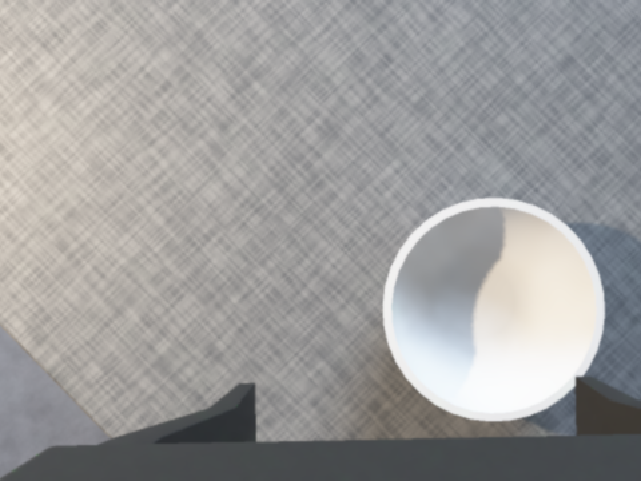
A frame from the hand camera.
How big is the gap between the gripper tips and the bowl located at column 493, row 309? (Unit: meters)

0.089 m

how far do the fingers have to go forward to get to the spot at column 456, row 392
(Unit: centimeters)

6.2 cm

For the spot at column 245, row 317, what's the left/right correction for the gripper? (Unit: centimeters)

Left 6.3 cm

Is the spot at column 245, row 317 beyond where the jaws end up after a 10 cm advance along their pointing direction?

No

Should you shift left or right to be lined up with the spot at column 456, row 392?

Right

